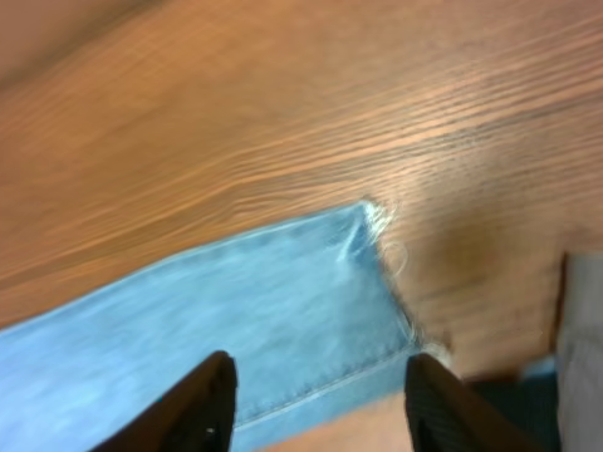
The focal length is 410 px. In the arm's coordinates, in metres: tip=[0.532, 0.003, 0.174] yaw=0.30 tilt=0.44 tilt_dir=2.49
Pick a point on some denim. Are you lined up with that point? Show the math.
Denim: pixel (274, 295)
Going straight down, the gripper lands at: (392, 260)
Gap right in the picture ≈ -0.083 m
Gap up in the picture ≈ -0.030 m
Picture right, in the arm's axes = (cos(yaw), sin(yaw)) = (cos(0.30), sin(0.30)) = (0.955, 0.296)
Picture up, in the arm's axes = (-sin(yaw), cos(yaw)) = (-0.296, 0.955)
Move = gap right × picture right + gap up × picture up = -0.083 × (0.955, 0.296) + (-0.030) × (-0.296, 0.955) = (-0.070, -0.053) m
Target = tip + move = (0.532, 0.003) + (-0.070, -0.053) = (0.462, -0.050) m
Distance to move = √((-0.070)² + (-0.053)²) = 0.088 m
Lined up (within 0.02 m)? 0.088 ≥ 0.02, so no
